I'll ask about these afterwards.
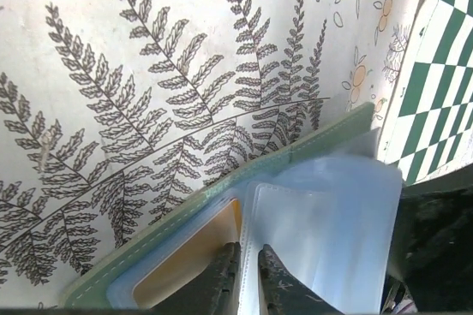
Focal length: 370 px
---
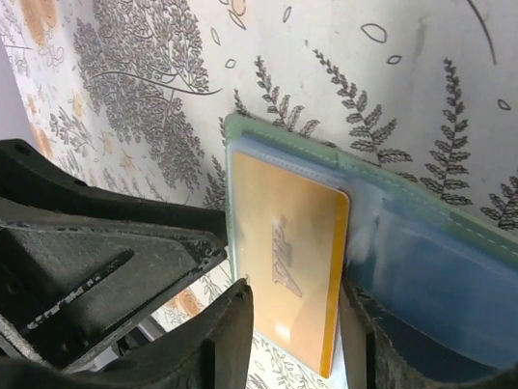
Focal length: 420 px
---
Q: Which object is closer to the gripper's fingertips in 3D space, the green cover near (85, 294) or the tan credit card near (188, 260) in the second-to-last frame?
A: The tan credit card.
